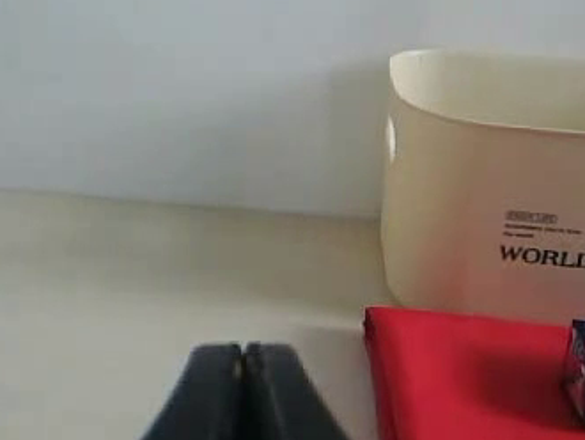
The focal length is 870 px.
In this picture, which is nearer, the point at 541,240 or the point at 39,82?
the point at 541,240

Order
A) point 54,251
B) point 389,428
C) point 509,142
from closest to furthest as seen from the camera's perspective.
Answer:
point 389,428 < point 509,142 < point 54,251

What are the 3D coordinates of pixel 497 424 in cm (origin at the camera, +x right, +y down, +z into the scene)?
(9.5, 9.5, 42.2)

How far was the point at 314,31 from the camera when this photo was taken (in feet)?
2.028

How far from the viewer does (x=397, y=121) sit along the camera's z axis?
1.758ft

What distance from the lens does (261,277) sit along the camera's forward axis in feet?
1.927

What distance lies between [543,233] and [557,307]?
0.053 metres

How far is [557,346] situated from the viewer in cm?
48.8

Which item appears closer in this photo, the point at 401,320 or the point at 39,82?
the point at 401,320

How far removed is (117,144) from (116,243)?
0.290 feet

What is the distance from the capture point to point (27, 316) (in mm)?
523

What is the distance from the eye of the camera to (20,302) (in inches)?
21.11

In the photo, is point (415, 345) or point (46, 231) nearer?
point (415, 345)

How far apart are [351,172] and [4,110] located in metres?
0.269

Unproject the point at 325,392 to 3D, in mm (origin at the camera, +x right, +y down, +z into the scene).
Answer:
(17, 93, 480)

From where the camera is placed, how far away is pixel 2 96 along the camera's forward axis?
0.645 metres

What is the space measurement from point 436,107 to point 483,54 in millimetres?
49

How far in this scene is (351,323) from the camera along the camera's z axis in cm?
54.5

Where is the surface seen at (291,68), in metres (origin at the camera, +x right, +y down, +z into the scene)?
(-0.001, -0.110, 0.631)

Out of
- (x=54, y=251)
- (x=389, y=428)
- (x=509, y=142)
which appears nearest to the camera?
(x=389, y=428)

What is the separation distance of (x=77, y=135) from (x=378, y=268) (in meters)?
0.250

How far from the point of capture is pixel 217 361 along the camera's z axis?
0.109 metres

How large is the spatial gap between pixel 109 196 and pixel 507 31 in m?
0.323
